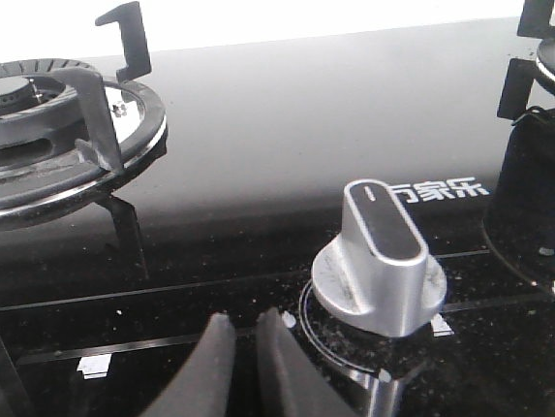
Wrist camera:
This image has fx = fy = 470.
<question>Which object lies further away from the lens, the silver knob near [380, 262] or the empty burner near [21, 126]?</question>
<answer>the empty burner</answer>
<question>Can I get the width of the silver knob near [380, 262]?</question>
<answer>3.9 cm</answer>
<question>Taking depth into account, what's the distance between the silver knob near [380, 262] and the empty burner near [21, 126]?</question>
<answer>21.0 cm</answer>
